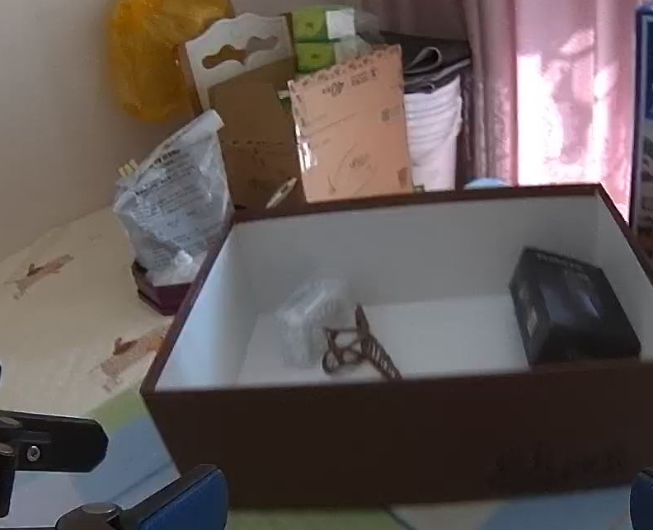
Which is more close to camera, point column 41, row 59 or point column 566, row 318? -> point column 566, row 318
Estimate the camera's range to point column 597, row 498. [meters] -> 0.365 meters
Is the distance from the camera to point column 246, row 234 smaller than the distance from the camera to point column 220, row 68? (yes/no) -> yes
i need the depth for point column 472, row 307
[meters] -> 0.572 meters
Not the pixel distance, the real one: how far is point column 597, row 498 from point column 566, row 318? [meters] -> 0.133 meters
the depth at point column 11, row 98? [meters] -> 1.548 meters
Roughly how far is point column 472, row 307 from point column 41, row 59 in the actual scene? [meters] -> 1.525 meters
